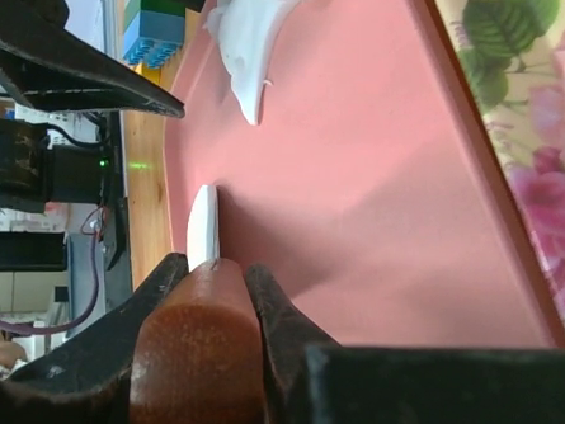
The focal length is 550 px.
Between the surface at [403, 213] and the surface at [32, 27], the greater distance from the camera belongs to the surface at [32, 27].
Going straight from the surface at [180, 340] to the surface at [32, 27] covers 7 inches.
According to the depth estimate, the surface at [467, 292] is 5 inches from the camera.
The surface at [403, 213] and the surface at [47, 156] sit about 19 inches from each other.
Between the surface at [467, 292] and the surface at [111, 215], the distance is 19 inches.
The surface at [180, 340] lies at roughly 3 inches from the camera.
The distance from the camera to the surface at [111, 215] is 22 inches.
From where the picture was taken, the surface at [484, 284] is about 5 inches away.
